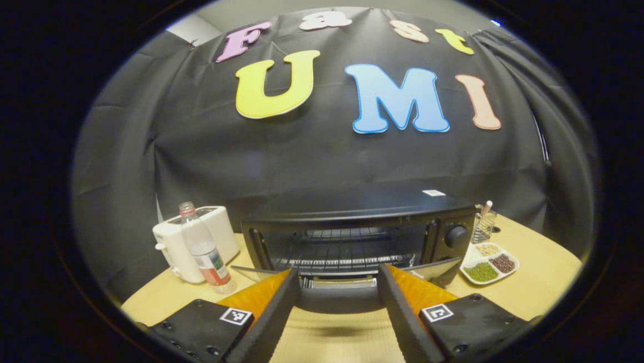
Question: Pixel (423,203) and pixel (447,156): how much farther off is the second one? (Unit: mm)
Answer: 276 mm.

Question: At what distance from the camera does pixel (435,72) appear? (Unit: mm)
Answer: 483 mm.

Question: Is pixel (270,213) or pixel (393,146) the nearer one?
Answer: Pixel (270,213).

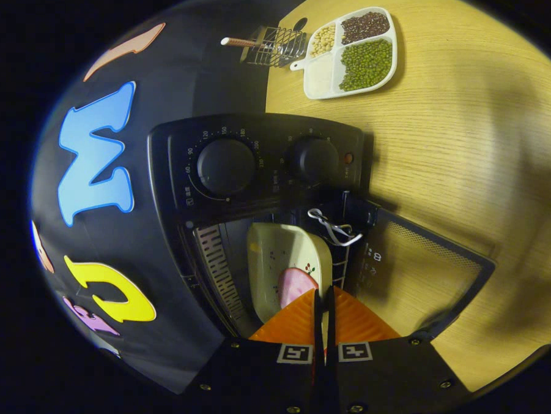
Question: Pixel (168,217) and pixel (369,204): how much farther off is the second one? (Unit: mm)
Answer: 31 mm.

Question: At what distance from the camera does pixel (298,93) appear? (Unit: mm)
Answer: 275 mm.

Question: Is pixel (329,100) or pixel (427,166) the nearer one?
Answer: Pixel (427,166).

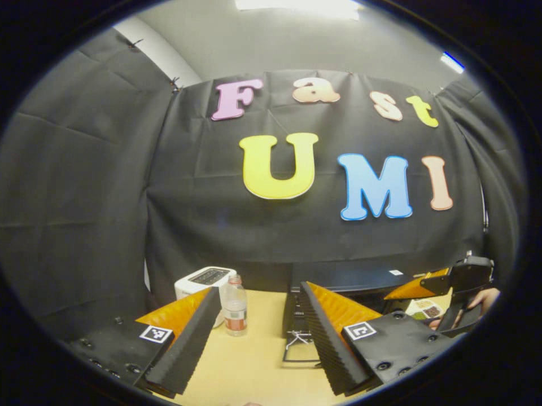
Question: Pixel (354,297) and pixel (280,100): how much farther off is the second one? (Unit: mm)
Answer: 495 mm.

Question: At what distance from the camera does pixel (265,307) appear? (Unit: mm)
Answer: 567 mm.

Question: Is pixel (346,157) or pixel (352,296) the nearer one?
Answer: Pixel (352,296).

